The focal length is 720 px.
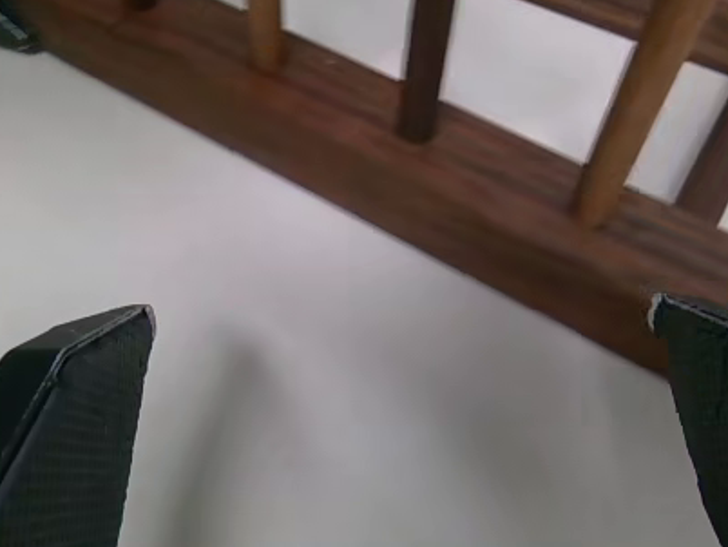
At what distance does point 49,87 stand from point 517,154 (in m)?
0.129

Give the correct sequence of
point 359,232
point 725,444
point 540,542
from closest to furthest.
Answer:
point 725,444
point 540,542
point 359,232

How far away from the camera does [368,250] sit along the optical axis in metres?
0.165

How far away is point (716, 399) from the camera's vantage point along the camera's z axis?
87 mm

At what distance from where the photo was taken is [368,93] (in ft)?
0.561

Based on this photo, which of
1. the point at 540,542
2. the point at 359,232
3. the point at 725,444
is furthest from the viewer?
the point at 359,232

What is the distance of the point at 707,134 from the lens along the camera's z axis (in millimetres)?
198

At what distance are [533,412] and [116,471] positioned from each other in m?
0.084

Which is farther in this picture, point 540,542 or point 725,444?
point 540,542

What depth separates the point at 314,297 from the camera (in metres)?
0.156

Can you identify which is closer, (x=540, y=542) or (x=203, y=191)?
(x=540, y=542)

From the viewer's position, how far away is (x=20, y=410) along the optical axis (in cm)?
6.5

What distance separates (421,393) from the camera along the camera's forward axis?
143 millimetres

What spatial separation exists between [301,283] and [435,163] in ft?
0.129

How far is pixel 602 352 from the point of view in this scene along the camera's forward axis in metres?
0.151

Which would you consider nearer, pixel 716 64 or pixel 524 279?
pixel 524 279

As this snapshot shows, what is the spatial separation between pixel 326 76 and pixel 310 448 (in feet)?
0.293

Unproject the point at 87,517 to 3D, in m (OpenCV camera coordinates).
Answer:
(-0.030, 0.026, 0.075)

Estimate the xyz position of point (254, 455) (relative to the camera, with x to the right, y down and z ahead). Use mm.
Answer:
(-21, 34, 133)

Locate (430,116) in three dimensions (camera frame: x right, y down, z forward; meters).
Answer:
(0.014, -0.034, 0.156)

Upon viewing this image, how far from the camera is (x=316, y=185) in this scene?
173 mm

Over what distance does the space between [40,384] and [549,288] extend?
108mm

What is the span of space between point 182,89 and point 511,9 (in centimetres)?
11.1
